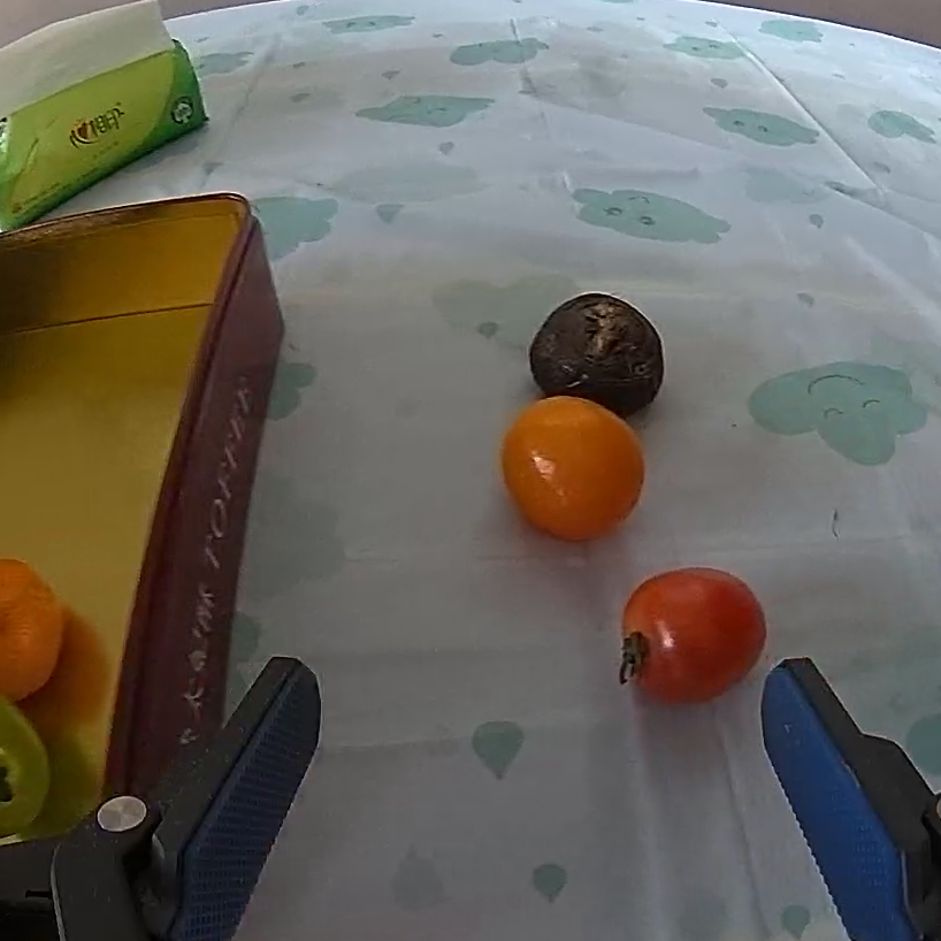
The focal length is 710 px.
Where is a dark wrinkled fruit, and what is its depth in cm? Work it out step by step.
Location: (601, 356)
Edges: (536, 334), (664, 369)
Size in the image = sqrt((664 - 536)^2 + (369 - 334)^2) = 133 px
Real size ≈ 4.0 cm
Depth = focal length * real size / size in the image = 710 * 4.0 / 133 = 21.4 cm
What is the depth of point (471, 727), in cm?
16.1
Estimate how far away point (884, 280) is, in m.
0.275
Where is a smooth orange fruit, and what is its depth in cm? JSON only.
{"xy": [574, 466], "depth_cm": 17.3}
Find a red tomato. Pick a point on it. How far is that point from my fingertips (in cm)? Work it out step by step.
Where the fingertips would meet: at (539, 665), depth ≈ 13.1 cm
Red tomato: at (694, 630), depth ≈ 15.0 cm
Forward = object depth - fingertip depth = 15.0 - 13.1 = 1.9 cm
Right of the fingertips ≈ 3.4 cm
Down from the fingertips ≈ -0.2 cm
Straight-line distance = sqrt(forward^2 + right^2 + down^2) = sqrt(1.9^2 + 3.4^2 + (-0.2)^2) = 3.9 cm
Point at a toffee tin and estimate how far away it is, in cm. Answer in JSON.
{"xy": [222, 435], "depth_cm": 16.8}
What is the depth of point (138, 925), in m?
0.052
